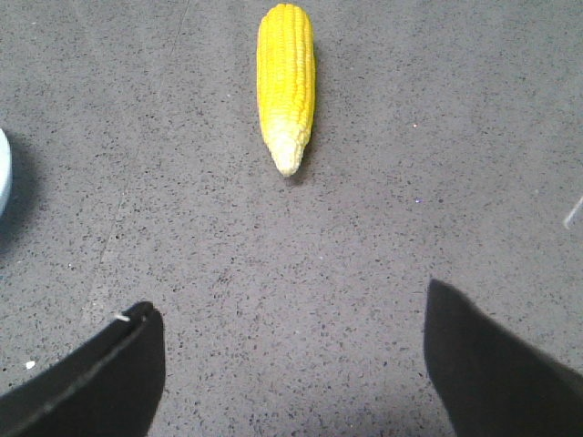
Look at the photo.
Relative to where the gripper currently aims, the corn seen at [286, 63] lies 0.7cm to the left and 5.3cm up.
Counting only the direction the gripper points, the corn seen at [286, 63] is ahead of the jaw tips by 27.9cm.
